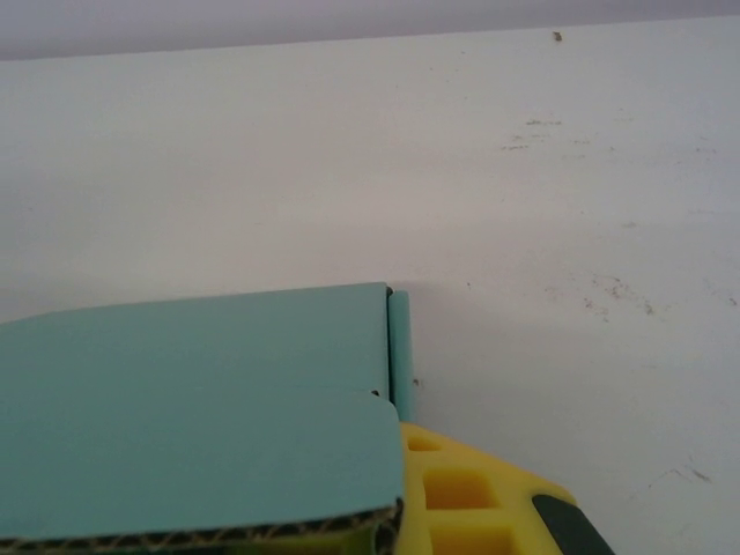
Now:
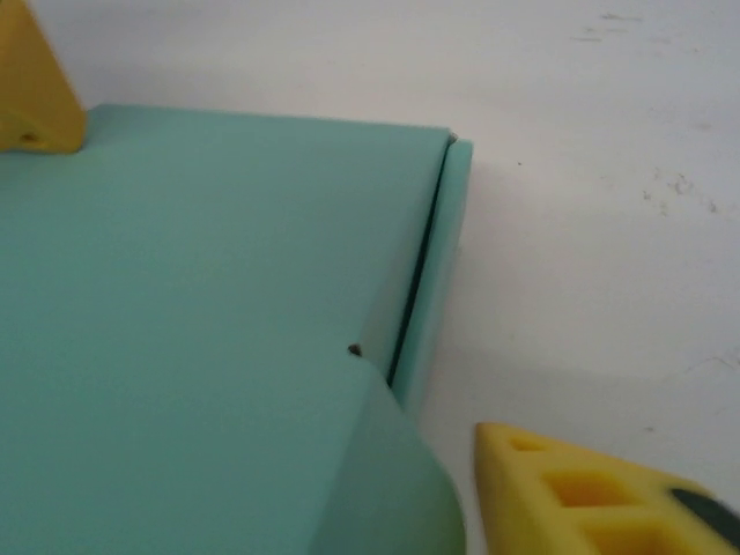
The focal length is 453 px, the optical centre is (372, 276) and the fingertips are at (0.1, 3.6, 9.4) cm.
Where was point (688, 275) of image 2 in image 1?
[635, 383]
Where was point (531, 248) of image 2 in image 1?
[488, 369]
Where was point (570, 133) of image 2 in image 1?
[511, 246]
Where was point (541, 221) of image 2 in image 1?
[495, 341]
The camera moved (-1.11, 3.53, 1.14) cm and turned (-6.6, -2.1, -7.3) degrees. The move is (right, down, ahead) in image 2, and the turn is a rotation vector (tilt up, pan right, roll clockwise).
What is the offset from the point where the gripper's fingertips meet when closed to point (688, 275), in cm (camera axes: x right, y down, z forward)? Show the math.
Match in image 1: (635, 383)
Lens distortion: small
With the camera's turn undone = (635, 383) rotated by (6.6, 2.1, 7.3) degrees = (638, 364)
Disparity in y = 364 - 275 = 89 px
Pixels from centre = 364 - 276 = 88 px
Depth = (focal length × move down - pixels from centre × move ahead) / disparity = (453 × 3.53 - 88 × 1.14) / 89 = (1599.09 - 100.32) / 89 = 1498.77 / 89 = 16.8 cm
Right of the camera ≈ 11.9 cm
Down from the camera ≈ 0.0 cm
Offset = (right, down, depth) - fingertips = (11.9, 0.0, 16.8) - (0.1, 3.6, 9.4) = (11.8, -3.6, 7.4) cm
Is that point where the fingertips would close? no
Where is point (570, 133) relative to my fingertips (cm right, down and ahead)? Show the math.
Match in image 1: (511, 246)
Lens distortion: small
With the camera's turn undone = (511, 246) rotated by (6.6, 2.1, 7.3) degrees = (537, 212)
Disparity in y = 212 - 133 = 79 px
Pixels from centre = 212 - 276 = -64 px
Depth = (focal length × move down - pixels from centre × move ahead) / disparity = (453 × 3.53 - (-64) × 1.14) / 79 = (1599.09 - (-72.96)) / 79 = 1672.05 / 79 = 21.2 cm
Right of the camera = (x - centre x) × depth / focal length = (570 - 372) × 21.2 / 453 = 9.3 cm
Down from the camera = (y - centre y) × depth / focal length = (133 - 276) × 21.2 / 453 = -6.7 cm
Offset = (right, down, depth) - fingertips = (9.3, -6.7, 21.2) - (0.1, 3.6, 9.4) = (9.2, -10.3, 11.8) cm
Is that point where the fingertips would close? no
